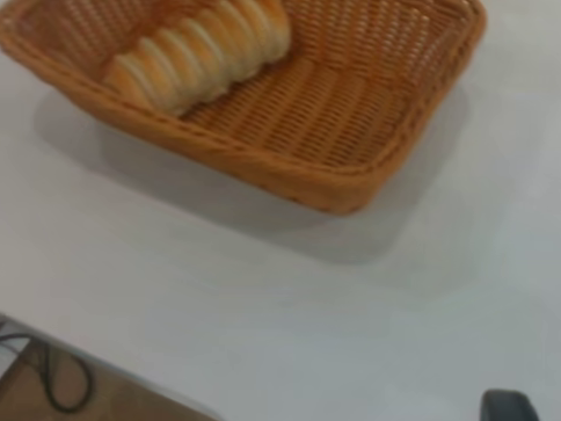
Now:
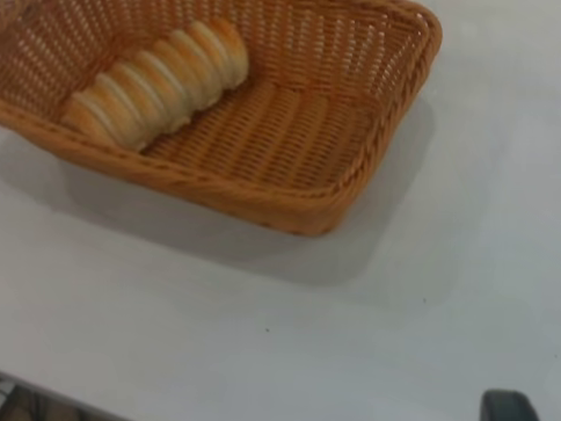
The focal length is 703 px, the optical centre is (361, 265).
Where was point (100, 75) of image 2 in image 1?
[143, 40]
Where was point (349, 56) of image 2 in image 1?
[390, 38]
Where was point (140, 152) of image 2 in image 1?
[179, 118]
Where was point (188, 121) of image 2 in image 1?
[225, 91]
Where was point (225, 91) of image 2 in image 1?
[265, 64]
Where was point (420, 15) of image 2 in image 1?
[465, 2]
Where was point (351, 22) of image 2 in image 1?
[396, 4]
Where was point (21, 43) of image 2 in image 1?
[68, 2]
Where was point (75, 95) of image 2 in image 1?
[118, 58]
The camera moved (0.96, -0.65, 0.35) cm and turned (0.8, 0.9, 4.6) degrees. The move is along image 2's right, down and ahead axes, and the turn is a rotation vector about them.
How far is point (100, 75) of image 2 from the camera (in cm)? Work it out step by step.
In image 1: (143, 40)
Lens distortion: small
With the camera's turn undone = (143, 40) rotated by (-0.8, -0.9, -4.6) degrees = (115, 68)
Shift in x = 115 - 100 = 15 px
Pixels from centre = 115 - 361 = -246 px
Depth = (focal length * move right - pixels from centre * move ahead) / shift = (703 * 0.96 - (-246) * 0.35) / 15 = (674.88 - (-86.1)) / 15 = 760.98 / 15 = 50.7 cm
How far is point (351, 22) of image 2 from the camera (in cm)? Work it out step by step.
In image 1: (396, 4)
Lens distortion: small
With the camera's turn undone = (396, 4) rotated by (-0.8, -0.9, -4.6) degrees = (364, 14)
Shift in x = 364 - 351 = 13 px
Pixels from centre = 364 - 361 = 3 px
Depth = (focal length * move right - pixels from centre * move ahead) / shift = (703 * 0.96 - 3 * 0.35) / 13 = (674.88 - 1.05) / 13 = 673.83 / 13 = 51.8 cm
